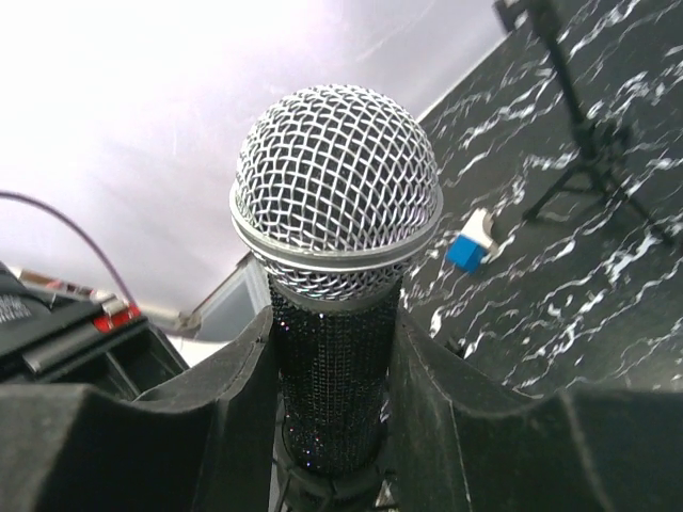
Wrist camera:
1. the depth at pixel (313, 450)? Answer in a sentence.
The camera sees pixel (313, 450) at a depth of 6 in.
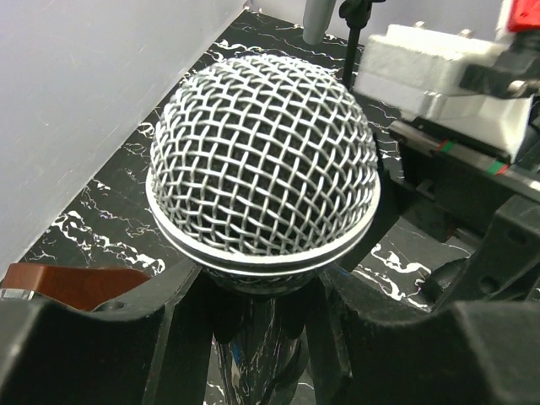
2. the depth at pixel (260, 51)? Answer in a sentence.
The camera sees pixel (260, 51) at a depth of 27 in.
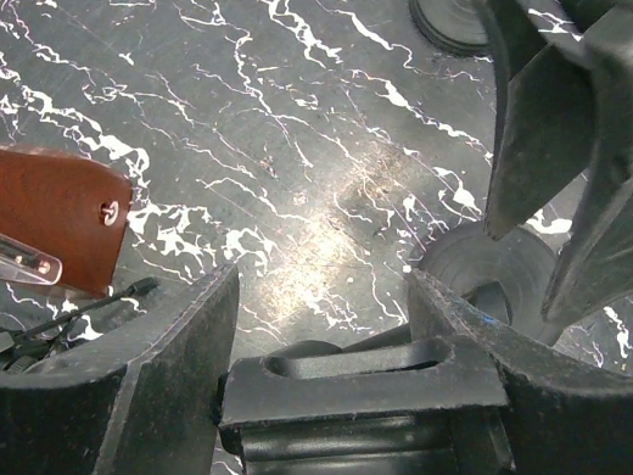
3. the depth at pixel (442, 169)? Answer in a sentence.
The camera sees pixel (442, 169) at a depth of 16 in.
